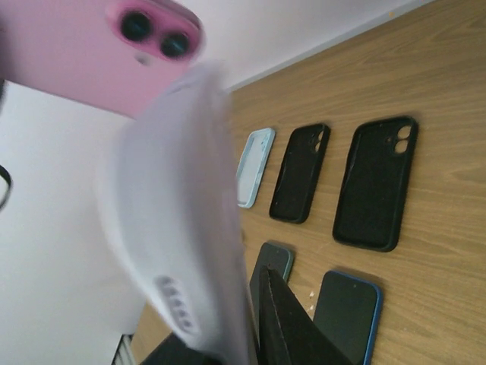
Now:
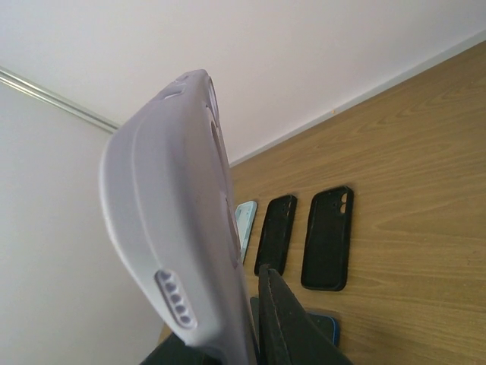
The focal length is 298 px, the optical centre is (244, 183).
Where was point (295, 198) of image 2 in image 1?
[329, 129]
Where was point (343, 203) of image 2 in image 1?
[401, 139]
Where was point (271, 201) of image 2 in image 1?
[295, 129]
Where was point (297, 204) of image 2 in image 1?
[330, 136]
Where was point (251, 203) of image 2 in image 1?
[268, 131]
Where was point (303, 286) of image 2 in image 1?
[334, 239]
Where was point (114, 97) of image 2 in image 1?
out of view
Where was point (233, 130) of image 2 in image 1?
[250, 36]
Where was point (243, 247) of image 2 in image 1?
[255, 183]
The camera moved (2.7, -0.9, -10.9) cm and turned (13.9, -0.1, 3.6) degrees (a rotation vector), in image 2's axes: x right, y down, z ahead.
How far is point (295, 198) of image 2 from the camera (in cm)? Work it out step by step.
In image 1: (329, 129)
Lens distortion: small
Without the rotation = (329, 129) rotated by (-13.9, 0.1, -3.6) degrees = (327, 197)
Parallax in x = 327 - 295 = 32 px
Pixels from centre = 327 - 244 = 83 px
Depth = (focal length * move right - pixels from centre * move ahead) / parallax = (298 * 2.7 - 83 * (-10.9)) / 32 = (804.6 - (-904.7)) / 32 = 1709.3 / 32 = 53.4 cm
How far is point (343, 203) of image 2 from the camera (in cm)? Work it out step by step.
In image 1: (401, 139)
Lens distortion: small
Without the rotation = (401, 139) rotated by (-13.9, 0.1, -3.6) degrees = (399, 202)
Parallax in x = 399 - 343 = 56 px
Pixels from centre = 399 - 244 = 155 px
Depth = (focal length * move right - pixels from centre * move ahead) / parallax = (298 * 2.7 - 155 * (-10.9)) / 56 = (804.6 - (-1689.5)) / 56 = 2494.1 / 56 = 44.5 cm
